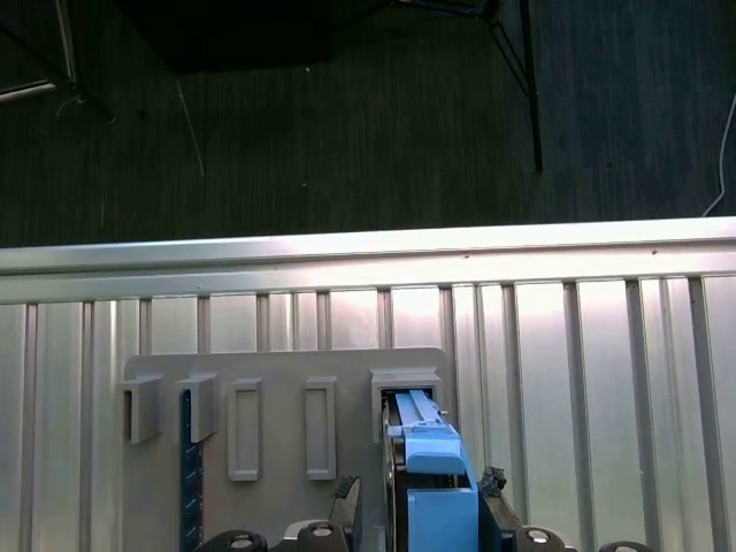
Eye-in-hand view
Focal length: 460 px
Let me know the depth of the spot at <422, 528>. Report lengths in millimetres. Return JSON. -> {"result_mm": 130}
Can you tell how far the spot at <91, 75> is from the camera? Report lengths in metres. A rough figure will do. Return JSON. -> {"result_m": 1.16}
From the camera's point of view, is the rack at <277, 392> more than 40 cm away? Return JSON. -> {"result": false}
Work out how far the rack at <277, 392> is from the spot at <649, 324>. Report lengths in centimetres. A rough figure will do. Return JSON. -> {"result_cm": 24}
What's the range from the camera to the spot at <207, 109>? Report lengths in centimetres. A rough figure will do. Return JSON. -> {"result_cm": 114}
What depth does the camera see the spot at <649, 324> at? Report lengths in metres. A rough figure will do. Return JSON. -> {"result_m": 0.29}
